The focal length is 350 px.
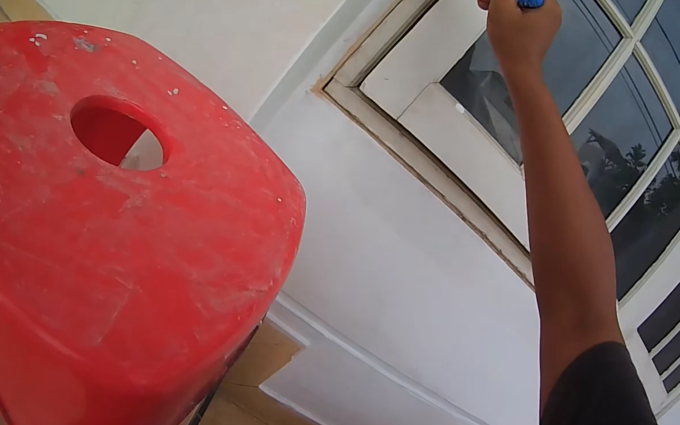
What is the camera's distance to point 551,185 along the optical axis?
0.926 ft

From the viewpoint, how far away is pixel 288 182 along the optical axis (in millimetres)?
250

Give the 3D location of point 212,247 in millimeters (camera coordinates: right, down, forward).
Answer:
(-57, 16, 151)

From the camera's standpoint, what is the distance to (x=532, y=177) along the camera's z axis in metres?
0.309

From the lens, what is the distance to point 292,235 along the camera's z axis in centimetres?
20.7

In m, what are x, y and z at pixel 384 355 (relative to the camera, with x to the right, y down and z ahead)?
(0.094, 0.295, 0.680)

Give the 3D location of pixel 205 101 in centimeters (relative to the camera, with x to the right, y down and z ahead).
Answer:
(-10.3, -8.5, 24.9)

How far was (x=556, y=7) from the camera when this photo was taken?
25.0 cm

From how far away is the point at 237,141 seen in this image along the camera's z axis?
24.2 centimetres

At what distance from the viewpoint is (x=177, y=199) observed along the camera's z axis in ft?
0.529

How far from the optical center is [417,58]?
1.454 ft

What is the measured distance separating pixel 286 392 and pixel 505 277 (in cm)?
54.6

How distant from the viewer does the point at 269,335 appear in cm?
67.8

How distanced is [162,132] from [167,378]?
15.4cm

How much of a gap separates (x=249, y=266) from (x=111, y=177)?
7.8 centimetres
